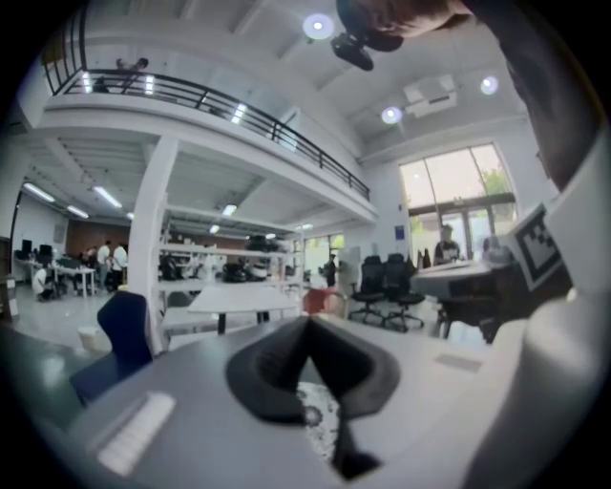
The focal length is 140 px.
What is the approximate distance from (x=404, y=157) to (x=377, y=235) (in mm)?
2710

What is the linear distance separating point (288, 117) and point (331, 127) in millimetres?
1127

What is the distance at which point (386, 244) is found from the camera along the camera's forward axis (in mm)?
3824

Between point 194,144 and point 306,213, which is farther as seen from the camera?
point 306,213

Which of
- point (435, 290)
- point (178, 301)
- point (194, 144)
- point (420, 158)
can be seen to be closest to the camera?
point (435, 290)

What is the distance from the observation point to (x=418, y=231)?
3.459 meters

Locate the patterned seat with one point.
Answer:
(320, 425)

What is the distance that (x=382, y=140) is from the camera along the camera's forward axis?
12.243ft

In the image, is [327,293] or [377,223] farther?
[377,223]

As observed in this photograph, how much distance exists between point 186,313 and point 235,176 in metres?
2.213

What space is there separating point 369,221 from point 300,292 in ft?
9.697

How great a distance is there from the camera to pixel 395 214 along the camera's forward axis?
3730mm

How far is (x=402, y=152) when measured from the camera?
136.26 inches

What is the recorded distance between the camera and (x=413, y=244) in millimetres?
3511

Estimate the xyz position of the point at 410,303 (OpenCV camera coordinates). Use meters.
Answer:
(1.512, 0.833, 1.726)

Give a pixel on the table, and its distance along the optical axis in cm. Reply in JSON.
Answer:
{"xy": [240, 299], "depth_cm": 96.1}

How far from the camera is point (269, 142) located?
1.707 meters

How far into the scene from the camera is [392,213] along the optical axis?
148.77 inches

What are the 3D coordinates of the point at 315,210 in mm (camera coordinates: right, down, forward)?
(237, -878, 3541)
